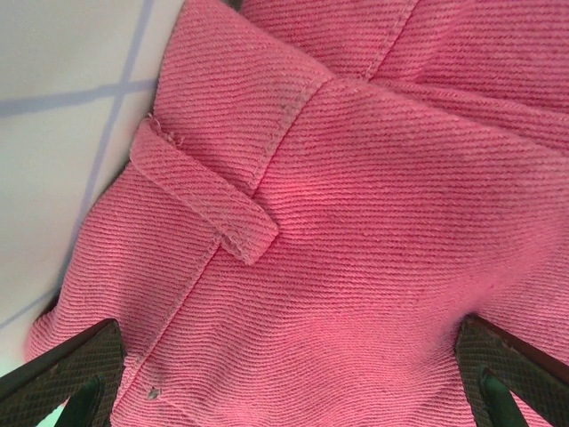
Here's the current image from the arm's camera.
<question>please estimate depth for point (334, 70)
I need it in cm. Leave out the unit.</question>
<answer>7.9</answer>
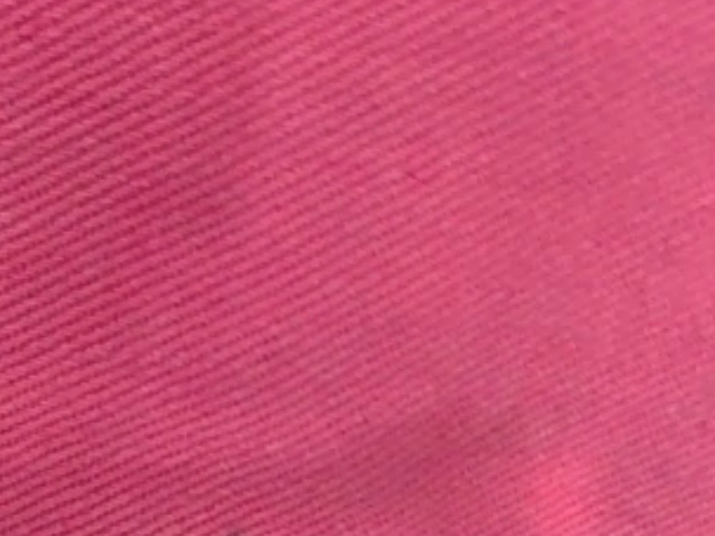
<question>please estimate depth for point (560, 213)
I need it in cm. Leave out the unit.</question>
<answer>9.5</answer>
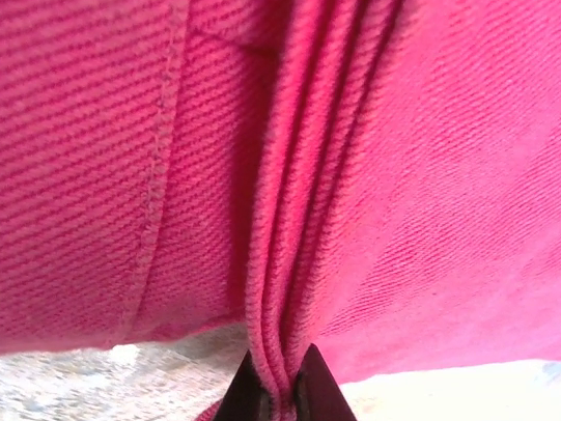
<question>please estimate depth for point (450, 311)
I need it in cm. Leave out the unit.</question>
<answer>12.7</answer>
